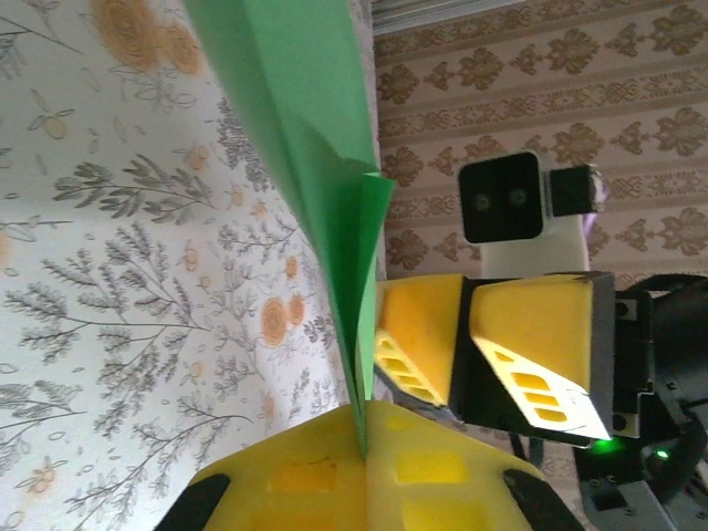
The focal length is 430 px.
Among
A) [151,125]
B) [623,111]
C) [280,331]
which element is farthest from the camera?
[623,111]

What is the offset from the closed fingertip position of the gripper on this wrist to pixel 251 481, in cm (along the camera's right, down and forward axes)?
(-1.7, -0.3, -3.2)

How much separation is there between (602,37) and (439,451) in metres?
0.759

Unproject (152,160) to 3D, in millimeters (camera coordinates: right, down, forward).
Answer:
(-114, -58, 237)

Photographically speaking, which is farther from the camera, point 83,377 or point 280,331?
point 280,331

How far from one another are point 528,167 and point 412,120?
22.32 inches

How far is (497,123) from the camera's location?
0.683 metres

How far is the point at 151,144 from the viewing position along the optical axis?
0.237 metres

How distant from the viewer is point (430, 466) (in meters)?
0.072

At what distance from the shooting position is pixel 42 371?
0.576ft

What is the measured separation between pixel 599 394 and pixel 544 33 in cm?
69.6

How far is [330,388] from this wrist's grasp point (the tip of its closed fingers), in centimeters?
37.2

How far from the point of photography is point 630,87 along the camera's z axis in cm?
62.3

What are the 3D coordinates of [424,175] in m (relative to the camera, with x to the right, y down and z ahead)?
(0.111, -0.152, 0.721)

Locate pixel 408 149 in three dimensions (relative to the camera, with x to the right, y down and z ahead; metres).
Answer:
(0.086, -0.197, 0.728)

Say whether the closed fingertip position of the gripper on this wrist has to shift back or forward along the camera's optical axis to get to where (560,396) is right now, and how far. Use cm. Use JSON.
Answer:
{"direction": "forward", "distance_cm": 3.6}

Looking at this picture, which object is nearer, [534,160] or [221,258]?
[534,160]

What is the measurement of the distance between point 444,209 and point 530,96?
21.7cm

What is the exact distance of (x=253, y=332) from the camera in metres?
0.324

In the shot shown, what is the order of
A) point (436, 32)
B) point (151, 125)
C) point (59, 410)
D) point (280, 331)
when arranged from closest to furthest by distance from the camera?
point (59, 410)
point (151, 125)
point (280, 331)
point (436, 32)

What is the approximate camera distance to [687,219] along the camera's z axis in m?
0.602

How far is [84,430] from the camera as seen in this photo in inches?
7.54

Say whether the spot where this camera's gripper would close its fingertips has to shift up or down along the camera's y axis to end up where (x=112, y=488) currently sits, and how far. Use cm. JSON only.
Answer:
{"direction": "down", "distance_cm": 7.2}

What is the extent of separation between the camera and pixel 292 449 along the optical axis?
7.2 centimetres

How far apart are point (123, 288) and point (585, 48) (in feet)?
2.336

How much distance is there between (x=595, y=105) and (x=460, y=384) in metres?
0.619

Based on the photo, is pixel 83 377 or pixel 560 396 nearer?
pixel 560 396
